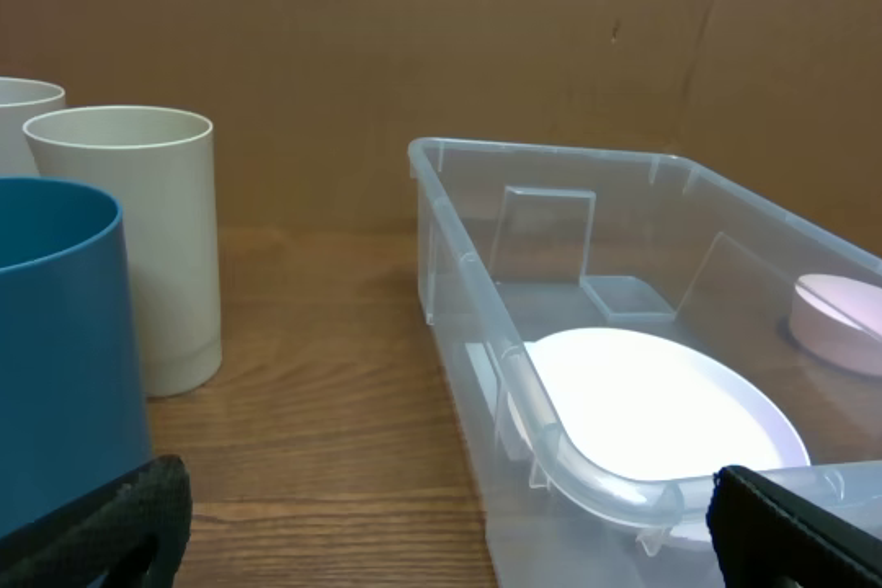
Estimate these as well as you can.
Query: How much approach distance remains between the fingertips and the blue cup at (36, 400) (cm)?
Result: Roughly 8.2 cm.
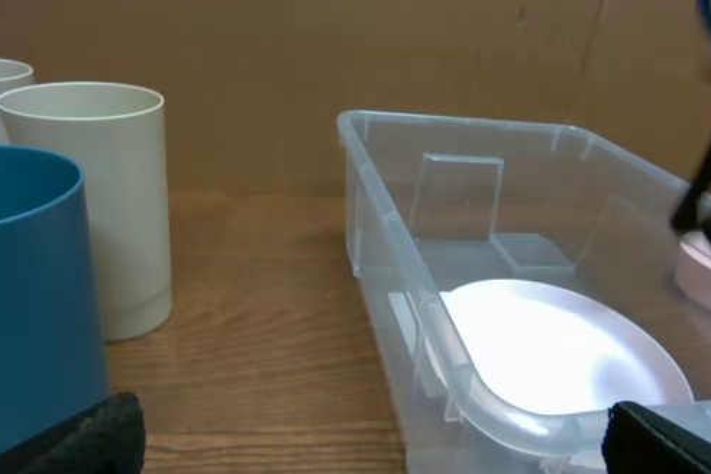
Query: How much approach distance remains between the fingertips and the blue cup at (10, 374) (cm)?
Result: Roughly 8.1 cm.
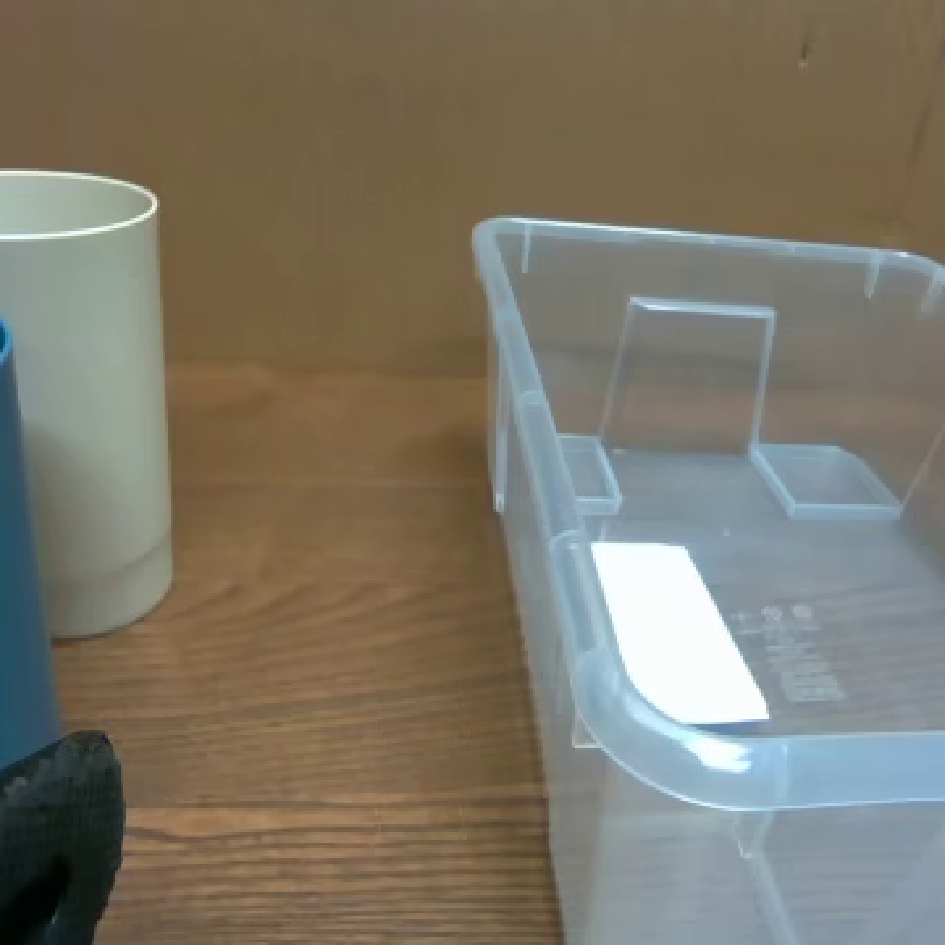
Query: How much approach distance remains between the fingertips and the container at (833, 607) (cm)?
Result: Roughly 26.7 cm.
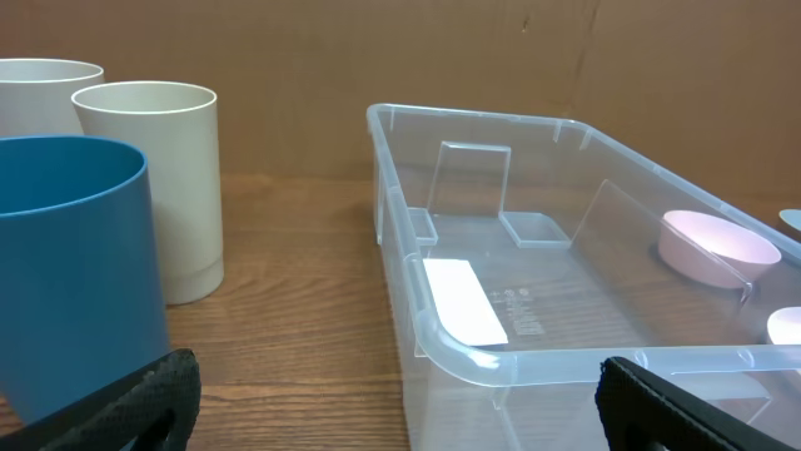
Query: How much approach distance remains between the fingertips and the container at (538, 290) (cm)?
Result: Roughly 26.5 cm.
